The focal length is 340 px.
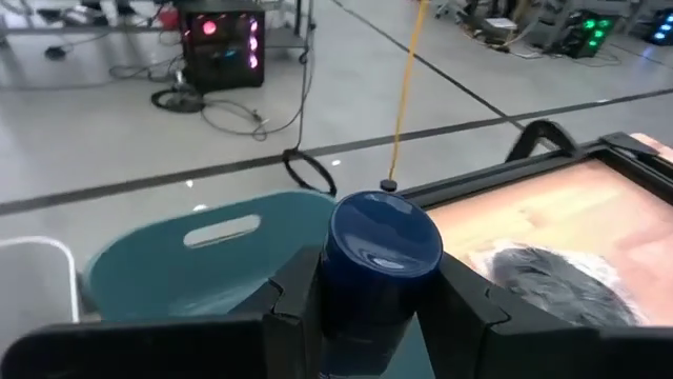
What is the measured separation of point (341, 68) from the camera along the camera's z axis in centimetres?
267.1

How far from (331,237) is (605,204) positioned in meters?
0.46

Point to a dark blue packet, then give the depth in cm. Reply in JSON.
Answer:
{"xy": [384, 247], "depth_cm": 7.9}

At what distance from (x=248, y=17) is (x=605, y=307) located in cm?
214.8

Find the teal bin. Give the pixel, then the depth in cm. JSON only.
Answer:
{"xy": [180, 267], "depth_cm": 21.0}

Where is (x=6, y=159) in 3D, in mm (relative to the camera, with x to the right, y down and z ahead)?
(-1428, -143, 1450)

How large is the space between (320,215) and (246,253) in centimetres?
5.7

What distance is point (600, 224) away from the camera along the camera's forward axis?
37.5 centimetres

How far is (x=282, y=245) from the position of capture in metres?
0.24

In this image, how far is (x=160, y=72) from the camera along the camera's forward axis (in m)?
2.18

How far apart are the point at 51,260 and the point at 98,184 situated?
1521 mm

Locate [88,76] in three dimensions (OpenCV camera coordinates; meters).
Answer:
(-1.530, -0.711, 2.058)

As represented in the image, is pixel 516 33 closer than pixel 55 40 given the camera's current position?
No

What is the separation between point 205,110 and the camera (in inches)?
76.62

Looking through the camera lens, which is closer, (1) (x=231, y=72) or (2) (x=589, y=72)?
(1) (x=231, y=72)

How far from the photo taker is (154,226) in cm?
18.7

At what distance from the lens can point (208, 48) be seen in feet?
6.39

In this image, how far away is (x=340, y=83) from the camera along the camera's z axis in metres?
2.47

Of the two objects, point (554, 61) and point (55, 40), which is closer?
point (55, 40)
